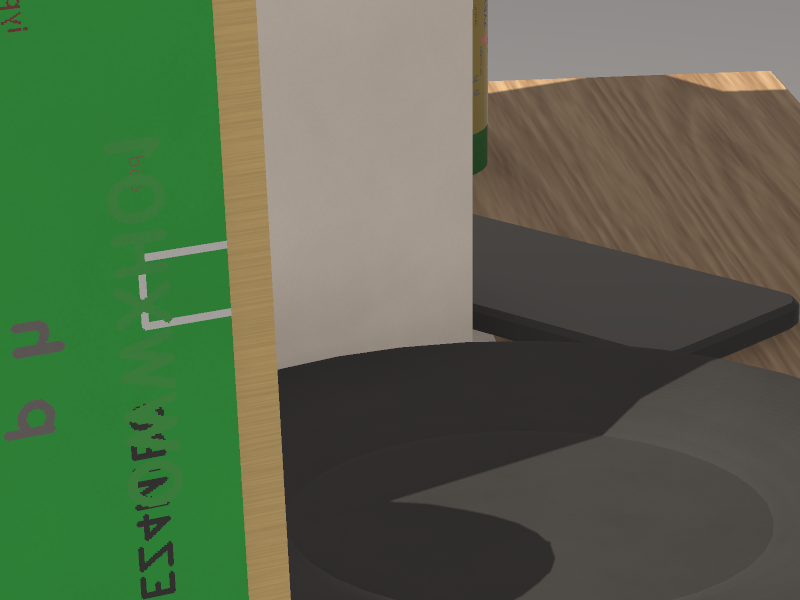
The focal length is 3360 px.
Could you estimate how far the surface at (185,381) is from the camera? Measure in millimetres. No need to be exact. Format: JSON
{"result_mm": 626}

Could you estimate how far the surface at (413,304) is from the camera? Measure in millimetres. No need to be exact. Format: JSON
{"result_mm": 991}

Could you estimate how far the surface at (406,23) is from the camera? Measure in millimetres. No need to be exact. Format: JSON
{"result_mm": 962}

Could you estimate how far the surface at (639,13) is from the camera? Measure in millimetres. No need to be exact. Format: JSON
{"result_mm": 5248}

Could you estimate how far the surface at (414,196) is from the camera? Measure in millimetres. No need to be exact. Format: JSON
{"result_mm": 981}

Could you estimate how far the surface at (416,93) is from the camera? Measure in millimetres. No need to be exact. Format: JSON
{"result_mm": 971}

